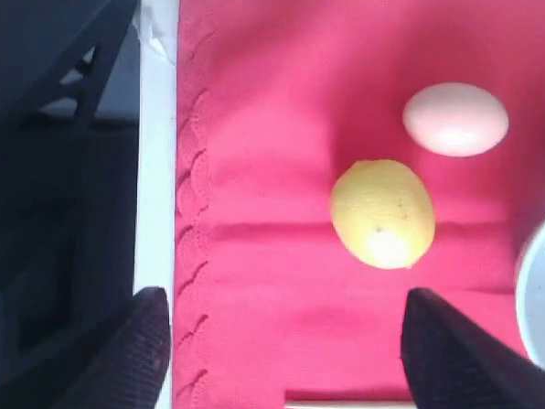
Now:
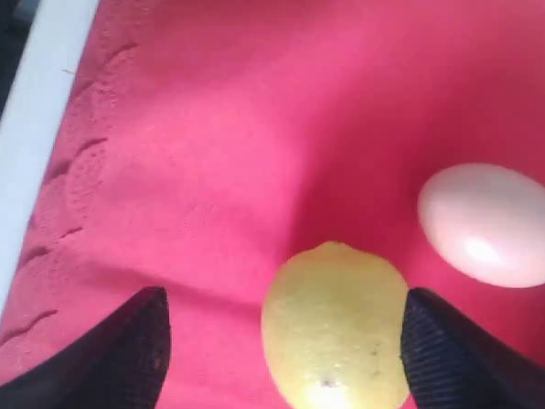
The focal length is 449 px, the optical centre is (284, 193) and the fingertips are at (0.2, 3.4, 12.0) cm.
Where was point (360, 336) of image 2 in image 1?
[390, 198]
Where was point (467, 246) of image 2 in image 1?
[438, 135]
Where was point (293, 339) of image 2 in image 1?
[352, 215]
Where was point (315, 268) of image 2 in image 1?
[354, 176]
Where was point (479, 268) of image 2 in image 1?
[451, 148]
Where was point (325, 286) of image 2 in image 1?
[361, 180]
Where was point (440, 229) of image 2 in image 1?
[419, 131]
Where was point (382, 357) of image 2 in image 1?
[406, 206]
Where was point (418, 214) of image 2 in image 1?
[405, 128]
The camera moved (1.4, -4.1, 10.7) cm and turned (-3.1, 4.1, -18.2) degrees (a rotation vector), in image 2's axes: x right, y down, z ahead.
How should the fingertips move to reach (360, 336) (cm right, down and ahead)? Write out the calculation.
In image 1: (390, 198)
Lens distortion: small
With the camera's turn undone = (390, 198) rotated by (3.1, -4.1, 18.2) degrees = (354, 202)
Shift in y = 202 - 336 = -134 px
Pixels from centre = 202 - 193 = 9 px
Depth = (focal length * move down - pixels from centre * move ahead) / shift = (449 * (-4.1) - 9 * 10.7) / (-134) = (-1840.9 - 96.3) / (-134) = -1937.2 / (-134) = 14.5 cm
Right of the camera = (x - centre x) * depth / focal length = (360 - 284) * 14.5 / 449 = 2.5 cm
Down from the camera = (y - centre y) * depth / focal length = (336 - 193) * 14.5 / 449 = 4.6 cm
Offset = (right, down, depth) - fingertips = (2.5, 4.6, 14.5) - (0.2, 3.4, 12.0) = (2.3, 1.2, 2.5) cm
Between the fingers? no
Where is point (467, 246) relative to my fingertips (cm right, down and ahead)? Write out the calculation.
In image 1: (438, 135)
Lens distortion: small
With the camera's turn undone = (438, 135) rotated by (3.1, -4.1, 18.2) degrees = (418, 157)
Shift in y = 157 - 246 = -89 px
Pixels from centre = 157 - 193 = -36 px
Depth = (focal length * move down - pixels from centre * move ahead) / shift = (449 * (-4.1) - (-36) * 10.7) / (-89) = (-1840.9 - (-385.2)) / (-89) = -1455.7 / (-89) = 16.4 cm
Right of the camera = (x - centre x) * depth / focal length = (467 - 284) * 16.4 / 449 = 6.7 cm
Down from the camera = (y - centre y) * depth / focal length = (246 - 193) * 16.4 / 449 = 1.9 cm
Offset = (right, down, depth) - fingertips = (6.7, 1.9, 16.4) - (0.2, 3.4, 12.0) = (6.5, -1.5, 4.4) cm
Between the fingers? no
